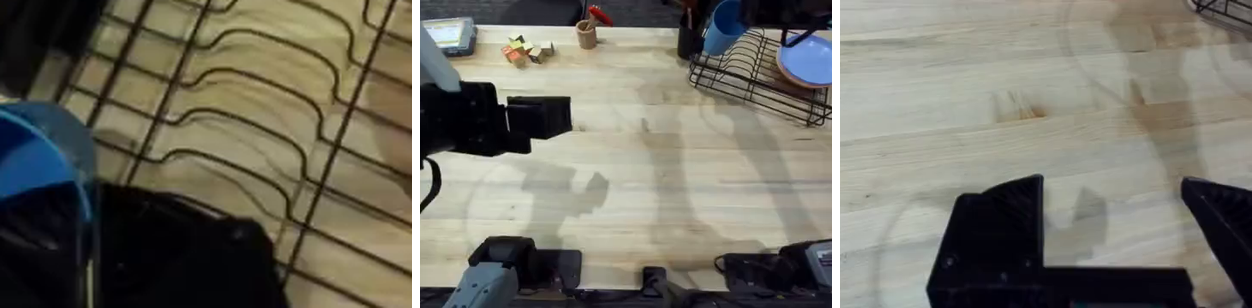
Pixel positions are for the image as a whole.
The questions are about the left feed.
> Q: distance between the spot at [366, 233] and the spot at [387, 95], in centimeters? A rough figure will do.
~9 cm.
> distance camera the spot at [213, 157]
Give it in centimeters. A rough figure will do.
~42 cm.
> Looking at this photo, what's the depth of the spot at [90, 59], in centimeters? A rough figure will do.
~43 cm.
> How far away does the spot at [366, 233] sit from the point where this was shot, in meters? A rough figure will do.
~0.43 m.
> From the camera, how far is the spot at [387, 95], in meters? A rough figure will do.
~0.45 m.
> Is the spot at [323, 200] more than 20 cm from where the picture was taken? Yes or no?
Yes.
